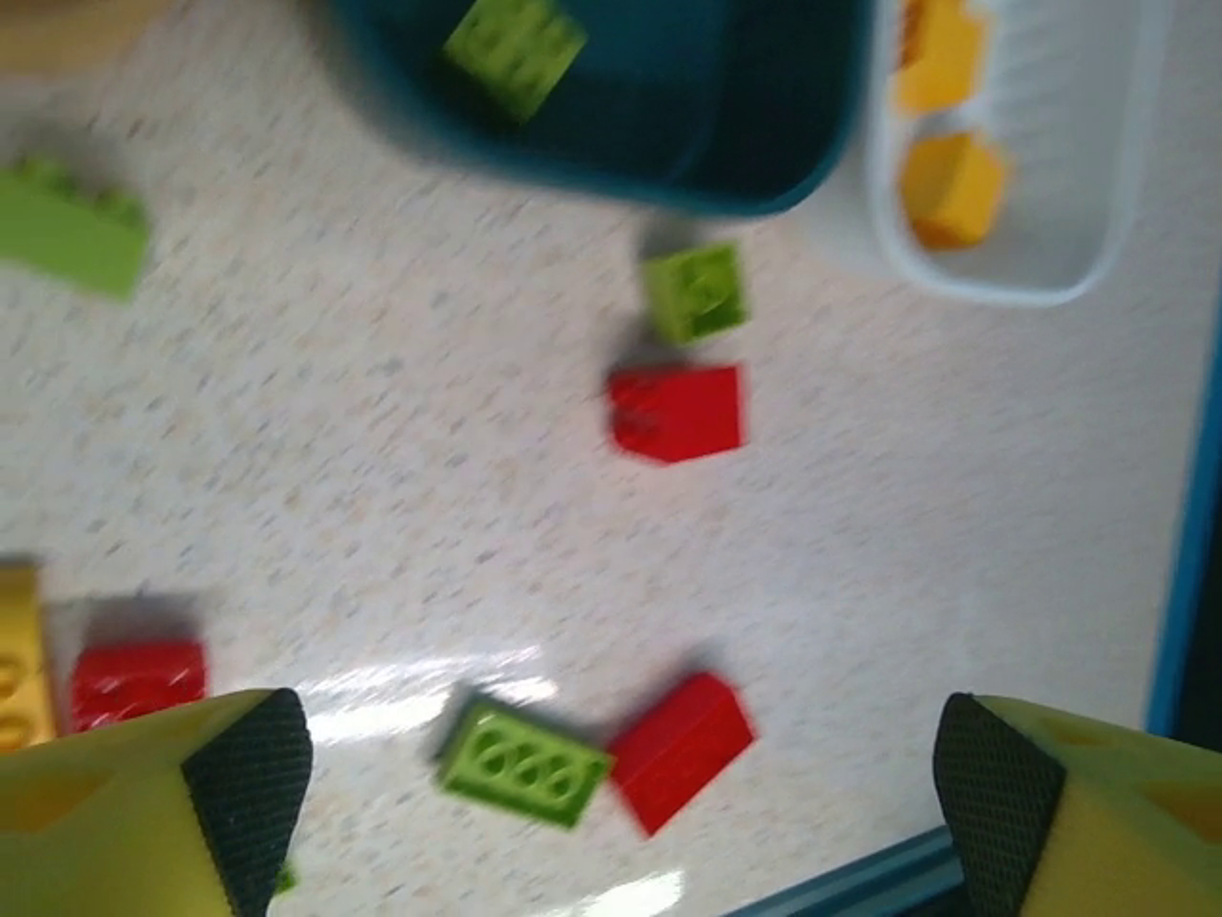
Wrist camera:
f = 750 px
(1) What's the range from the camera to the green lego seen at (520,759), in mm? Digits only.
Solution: 273
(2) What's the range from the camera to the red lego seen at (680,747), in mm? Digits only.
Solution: 296
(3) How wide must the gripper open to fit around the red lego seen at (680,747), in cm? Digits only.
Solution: 4.0
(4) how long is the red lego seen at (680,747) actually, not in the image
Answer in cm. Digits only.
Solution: 6.2
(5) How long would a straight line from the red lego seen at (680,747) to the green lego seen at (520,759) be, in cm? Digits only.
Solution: 6.6
